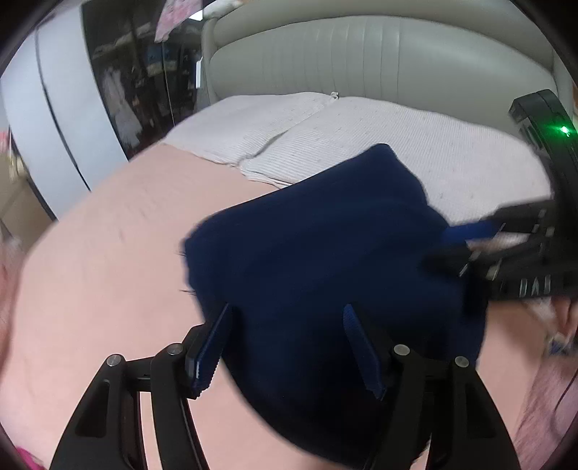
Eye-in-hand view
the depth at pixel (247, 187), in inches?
16.4

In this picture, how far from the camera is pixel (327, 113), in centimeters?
49.0

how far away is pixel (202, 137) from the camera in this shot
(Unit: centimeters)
58.4

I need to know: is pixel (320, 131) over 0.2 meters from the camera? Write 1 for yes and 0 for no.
1

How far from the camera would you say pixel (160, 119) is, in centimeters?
134.9

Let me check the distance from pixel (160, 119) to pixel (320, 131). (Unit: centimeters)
159.8

